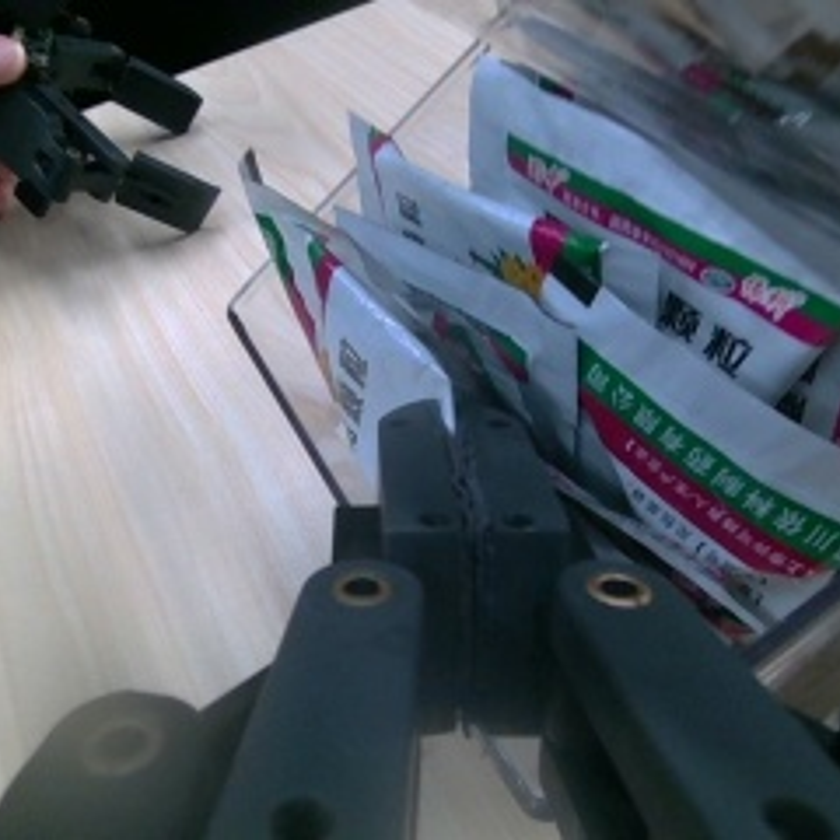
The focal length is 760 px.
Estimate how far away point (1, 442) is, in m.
0.272
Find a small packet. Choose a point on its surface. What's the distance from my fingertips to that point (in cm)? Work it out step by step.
Where the fingertips would meet: at (436, 463), depth ≈ 11.2 cm
Small packet: at (761, 295), depth ≈ 10.4 cm
Ahead = object depth - fingertip depth = 10.4 - 11.2 = -0.8 cm
Right of the fingertips ≈ 4.4 cm
Down from the fingertips ≈ -2.3 cm
Distance = sqrt(ahead^2 + right^2 + down^2) = sqrt((-0.8)^2 + 4.4^2 + (-2.3)^2) = 5.0 cm
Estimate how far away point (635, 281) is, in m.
0.115
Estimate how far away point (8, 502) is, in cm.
25.2
